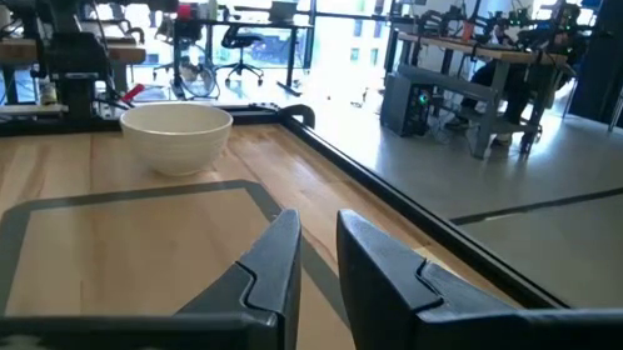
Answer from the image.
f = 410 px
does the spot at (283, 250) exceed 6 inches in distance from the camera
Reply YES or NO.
NO

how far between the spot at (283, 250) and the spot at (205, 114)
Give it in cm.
Roughly 57.4 centimetres

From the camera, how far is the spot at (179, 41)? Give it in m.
Roughly 3.640 metres

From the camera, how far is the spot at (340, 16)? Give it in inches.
Roughly 178.3 inches

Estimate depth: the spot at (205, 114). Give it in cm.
Roughly 62.0 centimetres

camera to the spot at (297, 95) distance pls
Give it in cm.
Roughly 442.2 centimetres

